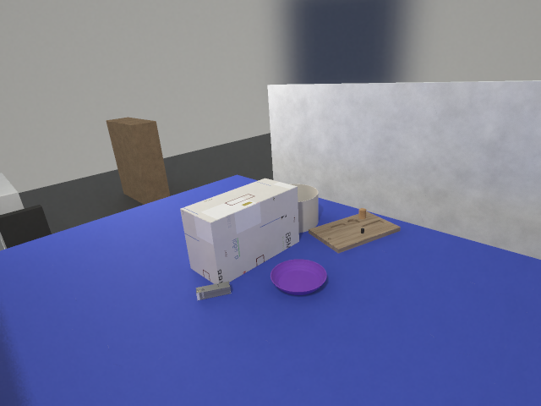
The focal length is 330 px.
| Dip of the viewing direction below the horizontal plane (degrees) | 22 |
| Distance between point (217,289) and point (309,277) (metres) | 0.16 |
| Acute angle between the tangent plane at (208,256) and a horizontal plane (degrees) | 90 |
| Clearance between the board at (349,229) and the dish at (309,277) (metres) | 0.08 |
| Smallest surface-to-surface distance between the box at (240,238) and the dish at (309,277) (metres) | 0.05 |
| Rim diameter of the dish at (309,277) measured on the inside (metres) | 0.09 |
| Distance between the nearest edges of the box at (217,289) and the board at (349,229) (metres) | 0.22 |
